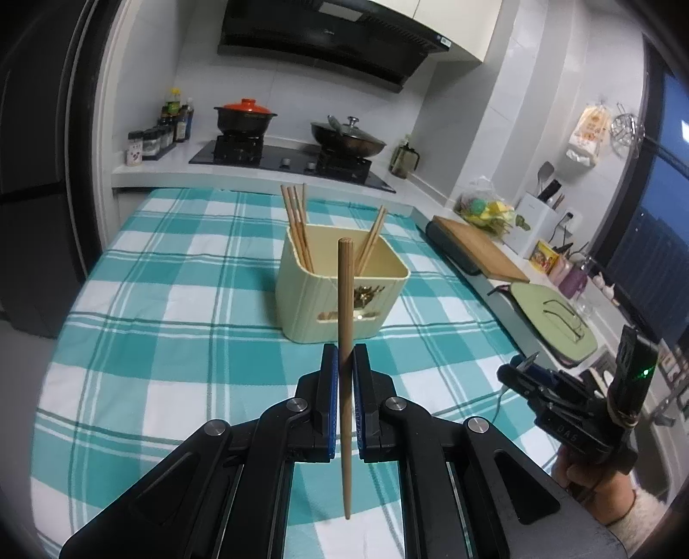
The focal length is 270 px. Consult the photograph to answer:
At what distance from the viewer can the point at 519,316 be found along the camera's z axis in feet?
1.647

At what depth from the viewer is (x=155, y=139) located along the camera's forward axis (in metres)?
0.622

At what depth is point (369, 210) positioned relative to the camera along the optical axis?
2.842ft

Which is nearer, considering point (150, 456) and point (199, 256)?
point (150, 456)

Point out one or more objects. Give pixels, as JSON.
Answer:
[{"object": "single chopstick", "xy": [345, 310]}]

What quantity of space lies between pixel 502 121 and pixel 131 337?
4.475ft

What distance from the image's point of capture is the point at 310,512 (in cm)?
19.4

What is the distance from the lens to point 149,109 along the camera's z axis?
2.077ft

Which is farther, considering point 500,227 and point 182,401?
point 500,227

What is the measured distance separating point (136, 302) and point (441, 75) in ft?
5.068

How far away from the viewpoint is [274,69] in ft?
2.944

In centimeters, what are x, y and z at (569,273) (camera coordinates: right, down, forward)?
(86.8, -4.3, 73.5)

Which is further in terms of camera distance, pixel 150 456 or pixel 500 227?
pixel 500 227

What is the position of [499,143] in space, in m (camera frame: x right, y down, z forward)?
(0.693, -0.622, 0.894)

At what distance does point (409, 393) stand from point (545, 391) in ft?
0.707

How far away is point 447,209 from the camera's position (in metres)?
1.056

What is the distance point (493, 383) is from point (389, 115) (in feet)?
4.354

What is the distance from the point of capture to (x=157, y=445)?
0.193 metres
